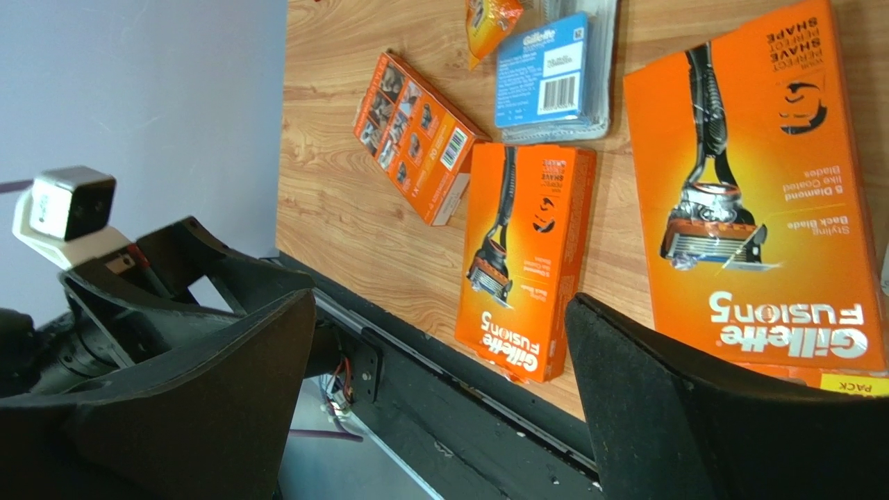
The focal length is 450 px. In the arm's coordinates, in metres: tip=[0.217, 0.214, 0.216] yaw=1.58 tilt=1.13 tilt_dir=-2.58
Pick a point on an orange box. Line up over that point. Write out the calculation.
Orange box: pixel (532, 179)
Spot straight below the gripper: (662, 275)
Offset right in the image ~ -0.092 m
Offset up in the image ~ 0.068 m
Image right, in the arm's axes = (cos(yaw), sin(yaw)) = (cos(1.58), sin(1.58)) = (-0.009, 1.000)
Image up, in the arm's axes = (-sin(yaw), cos(yaw)) = (-1.000, -0.009)
Move = offset right * image right + offset up * image up = -0.092 * (-0.009, 1.000) + 0.068 * (-1.000, -0.009) = (-0.067, -0.093) m
Goal = tip + move = (0.217, 0.214) + (-0.067, -0.093) = (0.150, 0.121) m
Length of the move = sqrt((-0.067)**2 + (-0.093)**2) = 0.115 m
Lined up before the move (within 0.02 m)? 0.115 >= 0.02, so no
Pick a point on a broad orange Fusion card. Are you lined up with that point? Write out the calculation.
Broad orange Fusion card: pixel (767, 297)
Spot straight below the gripper: (662, 275)
Offset right in the image ~ 0.053 m
Offset up in the image ~ -0.009 m
Image right, in the arm's axes = (cos(yaw), sin(yaw)) = (cos(1.58), sin(1.58)) = (-0.009, 1.000)
Image up, in the arm's axes = (-sin(yaw), cos(yaw)) = (-1.000, -0.009)
Move = offset right * image right + offset up * image up = 0.053 * (-0.009, 1.000) + (-0.009) * (-1.000, -0.009) = (0.009, 0.053) m
Goal = tip + move = (0.217, 0.214) + (0.009, 0.053) = (0.226, 0.267) m
Length of the move = sqrt(0.009**2 + 0.053**2) = 0.054 m
Lined up (within 0.02 m)? 0.054 >= 0.02, so no
